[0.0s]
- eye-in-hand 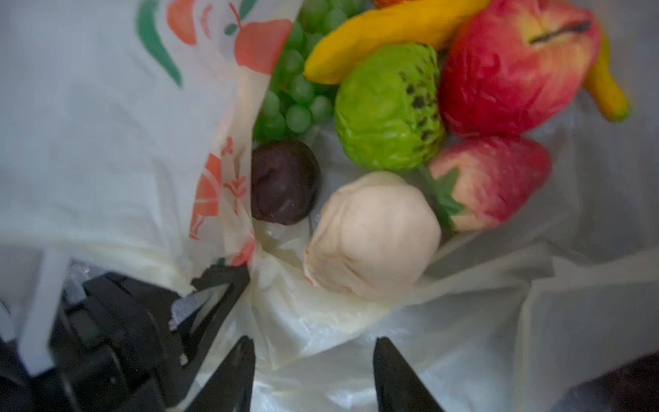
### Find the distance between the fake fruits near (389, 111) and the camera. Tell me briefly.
That's 135 mm.

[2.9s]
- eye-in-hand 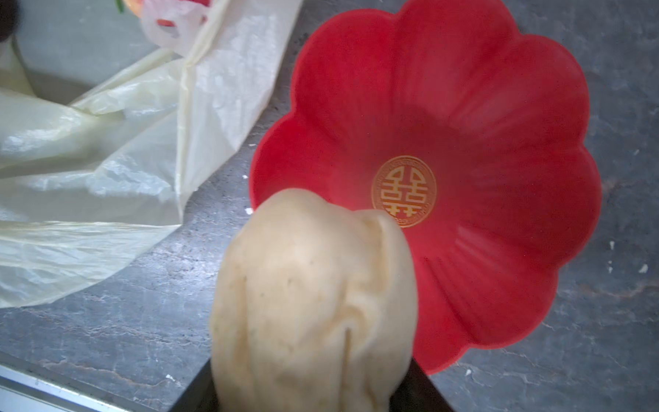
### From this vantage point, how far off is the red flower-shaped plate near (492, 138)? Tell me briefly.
Depth: 223 mm.

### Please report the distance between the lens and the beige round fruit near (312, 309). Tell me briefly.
I'd say 63 mm.

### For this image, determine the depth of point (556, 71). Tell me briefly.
About 185 mm.

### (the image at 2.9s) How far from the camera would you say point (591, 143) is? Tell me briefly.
It's about 253 mm away.

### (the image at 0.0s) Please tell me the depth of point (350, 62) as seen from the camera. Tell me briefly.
About 154 mm.

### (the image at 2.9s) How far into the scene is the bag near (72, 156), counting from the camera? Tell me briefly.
Depth: 167 mm.

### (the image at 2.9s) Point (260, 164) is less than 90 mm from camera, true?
No.

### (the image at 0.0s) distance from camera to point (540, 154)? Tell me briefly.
The depth is 143 mm.

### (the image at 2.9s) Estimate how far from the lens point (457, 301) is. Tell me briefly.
223 mm from the camera.

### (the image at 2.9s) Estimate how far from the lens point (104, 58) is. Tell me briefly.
Estimated at 181 mm.

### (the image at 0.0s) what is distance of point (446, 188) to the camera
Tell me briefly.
142 mm or so.

